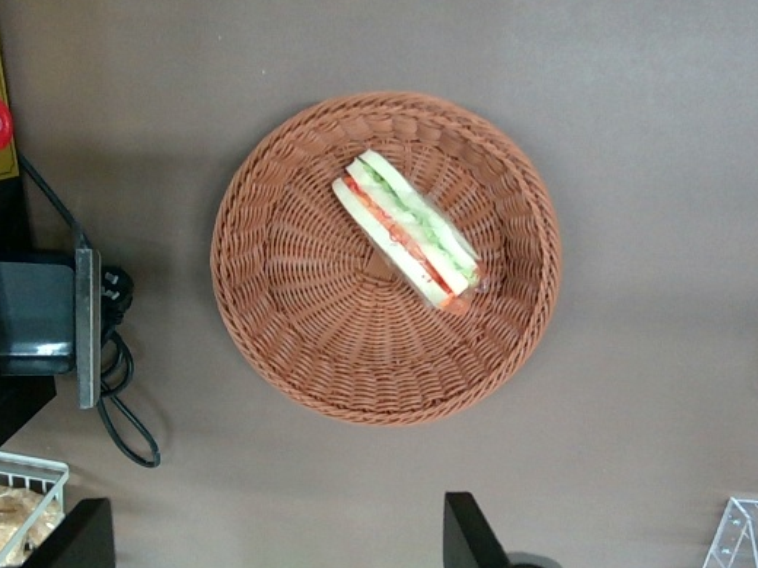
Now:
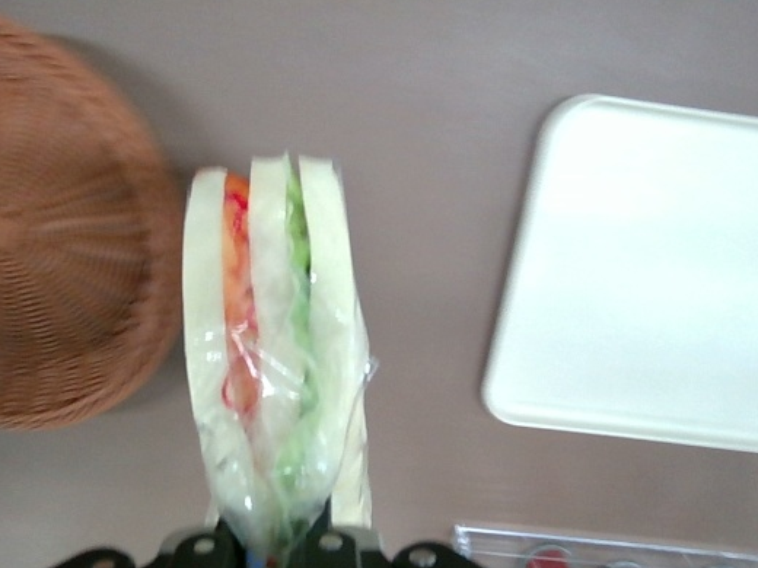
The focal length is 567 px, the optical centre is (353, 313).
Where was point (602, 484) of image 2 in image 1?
out of view
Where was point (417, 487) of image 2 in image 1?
[701, 464]
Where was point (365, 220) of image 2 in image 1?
[686, 237]
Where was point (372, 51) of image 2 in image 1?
[712, 95]
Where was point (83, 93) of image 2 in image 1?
[498, 152]
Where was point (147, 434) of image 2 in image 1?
[469, 426]
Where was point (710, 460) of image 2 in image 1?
out of view
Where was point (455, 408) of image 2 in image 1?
[746, 394]
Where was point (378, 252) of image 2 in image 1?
[694, 263]
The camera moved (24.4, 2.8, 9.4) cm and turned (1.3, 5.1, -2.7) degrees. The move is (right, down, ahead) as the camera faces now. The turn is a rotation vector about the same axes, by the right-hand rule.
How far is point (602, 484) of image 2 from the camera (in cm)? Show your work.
Match in image 1: out of view, so can't triangulate
Depth by eye ≈ 51.8 cm
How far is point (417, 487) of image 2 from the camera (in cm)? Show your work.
Match in image 1: (701, 464)
Lens distortion: small
Corrected for the turn = (701, 464) rotated by (-1.3, -5.1, 2.7) degrees = (630, 485)
Disparity in x = 630 - 417 = 213 px
Pixels from centre = 630 - 353 = 277 px
Depth = (focal length · move right - pixels from centre · move ahead) / disparity = (567 · 24.4 - 277 · 9.4) / 213 = (13834.8 - 2603.8) / 213 = 11231 / 213 = 52.7 cm
